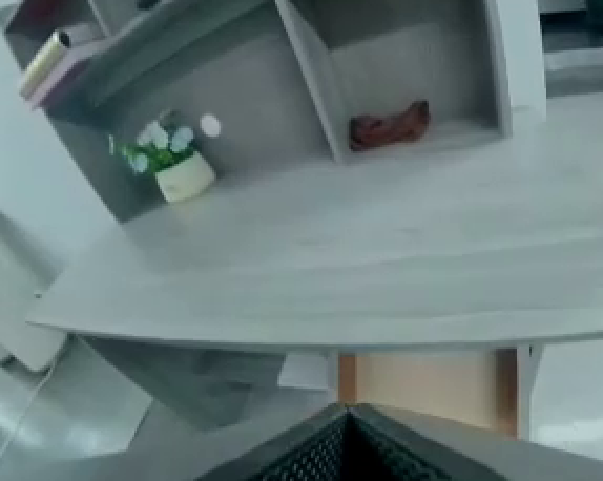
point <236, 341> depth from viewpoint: 269 millimetres
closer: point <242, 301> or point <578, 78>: point <242, 301>
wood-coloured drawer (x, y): <425, 389>
